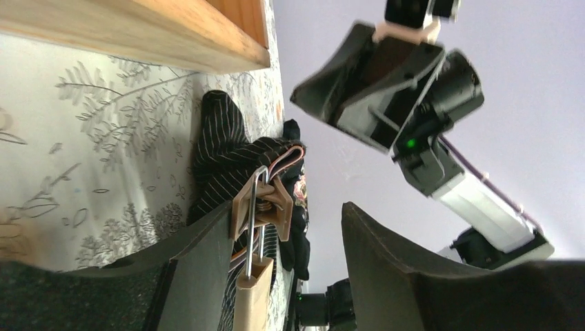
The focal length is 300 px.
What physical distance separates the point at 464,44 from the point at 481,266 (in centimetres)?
54.8

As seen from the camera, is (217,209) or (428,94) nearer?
(217,209)

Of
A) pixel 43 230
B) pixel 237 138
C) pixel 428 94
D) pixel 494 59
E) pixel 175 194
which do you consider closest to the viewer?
pixel 43 230

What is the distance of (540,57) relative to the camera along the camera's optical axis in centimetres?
72.4

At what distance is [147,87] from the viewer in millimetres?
169

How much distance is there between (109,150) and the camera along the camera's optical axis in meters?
0.135

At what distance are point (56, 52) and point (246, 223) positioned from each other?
4.03 inches

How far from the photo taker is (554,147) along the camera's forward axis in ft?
2.552

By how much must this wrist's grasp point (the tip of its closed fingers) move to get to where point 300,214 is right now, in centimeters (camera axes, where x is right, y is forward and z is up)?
(1.6, 45.1, -7.4)

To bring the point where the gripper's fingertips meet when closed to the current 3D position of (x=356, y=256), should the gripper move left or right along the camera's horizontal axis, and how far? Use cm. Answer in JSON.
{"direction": "right", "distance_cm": 2.6}

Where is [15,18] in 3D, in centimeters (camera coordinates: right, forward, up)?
(-7.8, 8.3, 4.2)

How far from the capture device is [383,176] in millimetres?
834

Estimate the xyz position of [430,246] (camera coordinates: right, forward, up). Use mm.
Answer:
(407, 877, -234)

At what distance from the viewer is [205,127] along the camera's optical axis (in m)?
0.233

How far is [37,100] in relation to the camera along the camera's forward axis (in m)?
0.102

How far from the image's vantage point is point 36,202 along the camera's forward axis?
0.099 m

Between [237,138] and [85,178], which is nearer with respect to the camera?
[85,178]

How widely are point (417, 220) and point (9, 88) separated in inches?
35.71

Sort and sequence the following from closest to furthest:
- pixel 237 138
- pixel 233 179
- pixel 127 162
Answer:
1. pixel 127 162
2. pixel 233 179
3. pixel 237 138

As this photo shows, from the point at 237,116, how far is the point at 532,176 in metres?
0.884

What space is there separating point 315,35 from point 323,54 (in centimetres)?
4.9

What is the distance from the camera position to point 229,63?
20.5 cm

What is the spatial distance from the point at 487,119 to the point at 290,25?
0.565 meters

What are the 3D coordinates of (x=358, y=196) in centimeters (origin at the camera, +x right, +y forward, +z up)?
(18.6, 85.4, -8.1)

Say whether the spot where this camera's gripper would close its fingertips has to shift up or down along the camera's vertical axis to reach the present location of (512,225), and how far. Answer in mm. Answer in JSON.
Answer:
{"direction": "down", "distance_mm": 63}

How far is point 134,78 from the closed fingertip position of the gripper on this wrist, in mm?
106

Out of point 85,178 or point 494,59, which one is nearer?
point 85,178
